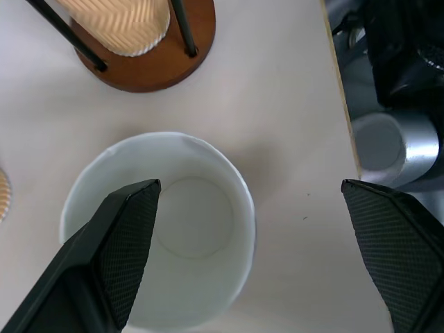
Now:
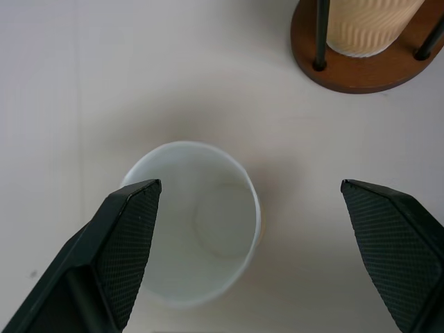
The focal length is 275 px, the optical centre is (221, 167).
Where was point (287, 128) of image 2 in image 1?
[65, 110]
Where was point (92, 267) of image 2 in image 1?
on the gripper
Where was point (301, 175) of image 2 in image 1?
[68, 158]
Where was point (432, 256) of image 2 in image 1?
on the gripper
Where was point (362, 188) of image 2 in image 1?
on the gripper
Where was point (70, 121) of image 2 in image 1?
out of view
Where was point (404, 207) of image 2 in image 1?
on the gripper
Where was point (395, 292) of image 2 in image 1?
on the gripper
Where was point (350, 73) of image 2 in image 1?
[127, 62]
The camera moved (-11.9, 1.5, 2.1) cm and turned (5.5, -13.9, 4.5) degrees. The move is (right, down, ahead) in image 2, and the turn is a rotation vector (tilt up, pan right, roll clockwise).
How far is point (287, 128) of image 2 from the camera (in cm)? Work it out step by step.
Same point in image 1: (65, 110)
Lens distortion: small
Corrected for the turn = (65, 110) rotated by (-5.5, 13.9, -4.5) degrees = (143, 150)
Shift in x = 143 - 287 = -144 px
Pixels from centre = 143 - 221 = -78 px
Depth = (focal length × move right - pixels from centre × move ahead) / shift = (275 × (-11.9) - (-78) × 2.1) / (-144) = (-3272.5 - (-163.8)) / (-144) = -3108.7 / (-144) = 21.6 cm
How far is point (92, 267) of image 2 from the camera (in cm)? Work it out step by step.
Same point in image 1: it moves with the camera, so can't triangulate
Depth ≈ 5.7 cm
